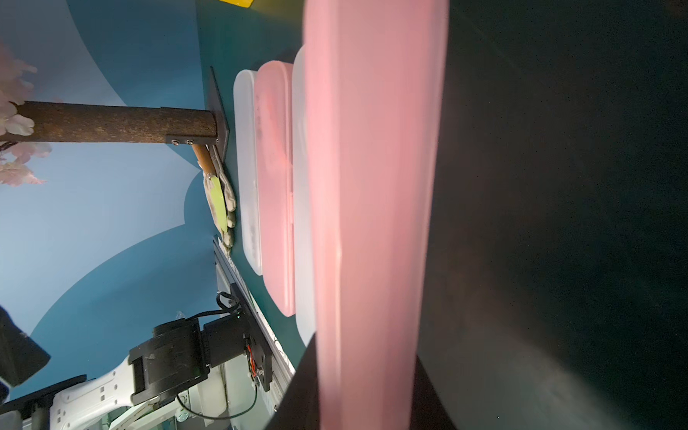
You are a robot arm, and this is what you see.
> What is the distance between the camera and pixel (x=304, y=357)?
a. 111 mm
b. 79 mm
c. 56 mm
b.
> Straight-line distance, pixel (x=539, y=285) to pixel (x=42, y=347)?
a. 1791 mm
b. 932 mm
b.
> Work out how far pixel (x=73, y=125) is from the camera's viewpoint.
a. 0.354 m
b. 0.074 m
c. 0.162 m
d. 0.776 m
a.
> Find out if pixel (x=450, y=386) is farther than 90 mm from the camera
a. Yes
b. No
a.
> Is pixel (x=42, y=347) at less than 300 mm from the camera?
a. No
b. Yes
a.
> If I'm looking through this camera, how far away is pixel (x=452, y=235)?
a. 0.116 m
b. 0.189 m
a.
